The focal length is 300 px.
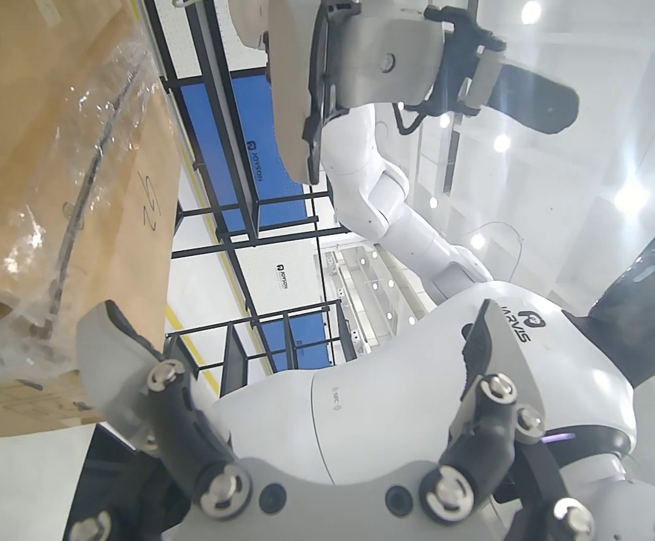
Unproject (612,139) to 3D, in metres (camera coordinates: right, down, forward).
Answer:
(2.986, -1.390, 2.907)

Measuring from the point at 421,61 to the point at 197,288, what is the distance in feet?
8.59

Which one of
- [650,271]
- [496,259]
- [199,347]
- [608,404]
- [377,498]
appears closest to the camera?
[377,498]

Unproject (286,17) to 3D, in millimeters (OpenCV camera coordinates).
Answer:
(-16, -100, 120)

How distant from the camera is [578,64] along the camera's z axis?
9.805 ft

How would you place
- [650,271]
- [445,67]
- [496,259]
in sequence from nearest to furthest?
1. [445,67]
2. [650,271]
3. [496,259]

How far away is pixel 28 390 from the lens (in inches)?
5.61

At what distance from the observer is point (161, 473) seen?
0.07 meters

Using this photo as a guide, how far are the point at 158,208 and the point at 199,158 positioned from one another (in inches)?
117.76

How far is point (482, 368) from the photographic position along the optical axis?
0.09m

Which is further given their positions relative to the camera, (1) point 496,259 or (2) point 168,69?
(1) point 496,259

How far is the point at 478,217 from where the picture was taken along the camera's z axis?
15.364ft

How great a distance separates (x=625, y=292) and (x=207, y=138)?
3073mm

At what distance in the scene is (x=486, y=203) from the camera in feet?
14.79

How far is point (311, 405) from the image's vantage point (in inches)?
17.76

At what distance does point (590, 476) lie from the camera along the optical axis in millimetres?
299

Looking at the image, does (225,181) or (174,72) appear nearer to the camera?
(174,72)

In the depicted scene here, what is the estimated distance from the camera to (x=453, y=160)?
15.709 feet

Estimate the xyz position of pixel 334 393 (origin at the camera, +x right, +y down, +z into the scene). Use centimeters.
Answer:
(1.0, 19.3, 45.6)

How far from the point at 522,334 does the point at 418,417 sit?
177 millimetres

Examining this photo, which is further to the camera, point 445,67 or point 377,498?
point 445,67

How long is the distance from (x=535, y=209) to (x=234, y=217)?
3.83 meters

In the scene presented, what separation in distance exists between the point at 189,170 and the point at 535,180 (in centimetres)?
411.9
